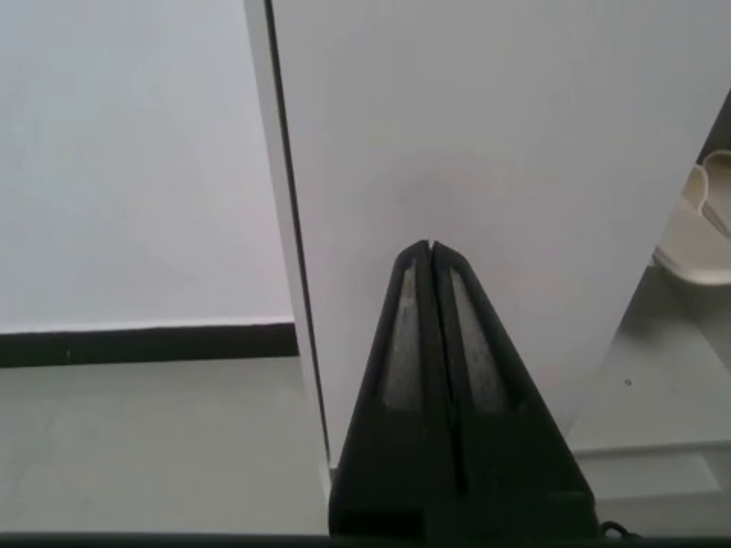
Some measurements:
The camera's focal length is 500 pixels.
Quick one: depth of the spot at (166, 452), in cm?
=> 68.5
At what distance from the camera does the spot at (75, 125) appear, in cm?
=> 55.6
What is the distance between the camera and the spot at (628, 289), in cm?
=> 35.3
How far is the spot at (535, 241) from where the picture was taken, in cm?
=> 31.9
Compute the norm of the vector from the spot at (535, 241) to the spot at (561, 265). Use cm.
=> 3.2
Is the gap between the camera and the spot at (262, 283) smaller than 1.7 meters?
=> Yes.
